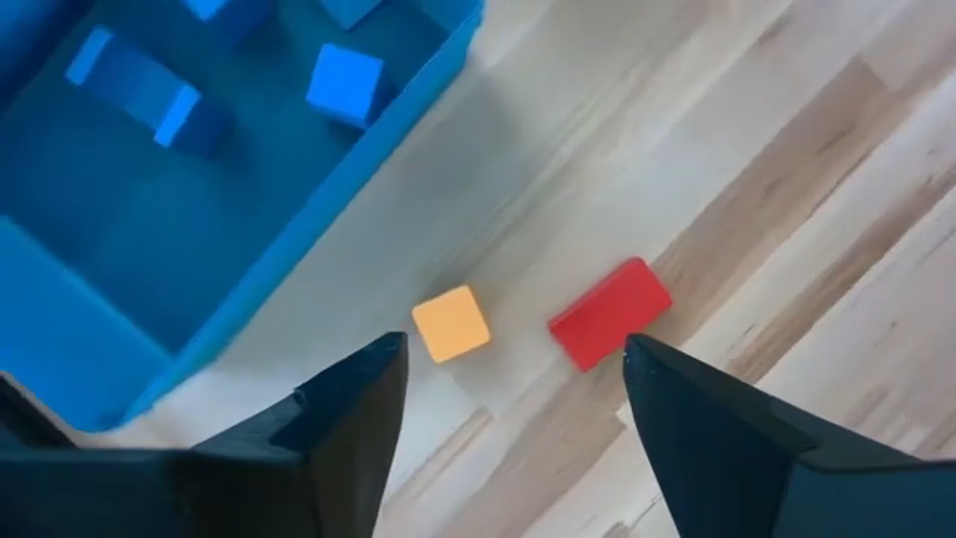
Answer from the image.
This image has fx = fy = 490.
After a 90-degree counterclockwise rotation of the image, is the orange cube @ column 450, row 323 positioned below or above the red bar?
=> below
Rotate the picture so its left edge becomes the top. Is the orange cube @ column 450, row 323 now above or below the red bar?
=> above
